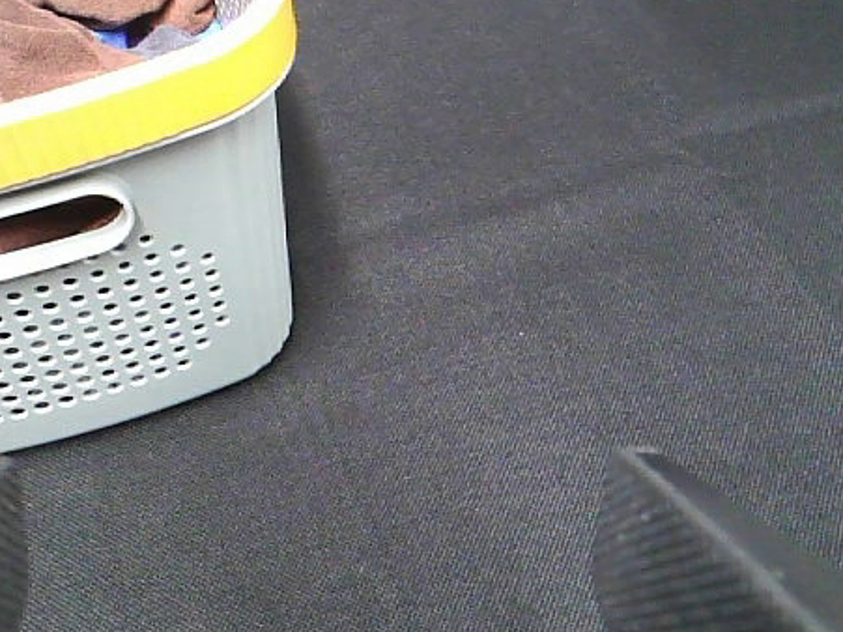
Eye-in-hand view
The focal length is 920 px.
- Next target the bunched brown towel near column 15, row 27: what gripper-frame move gets the fingertips there?
A: 0.129 meters to the left, 0.029 meters up and 0.339 meters forward B: 0.129 meters to the left, 0.029 meters down and 0.339 meters forward C: 0.129 meters to the right, 0.029 meters up and 0.339 meters forward D: 0.129 meters to the right, 0.029 meters down and 0.339 meters forward
- A: 0.129 meters to the left, 0.029 meters up and 0.339 meters forward
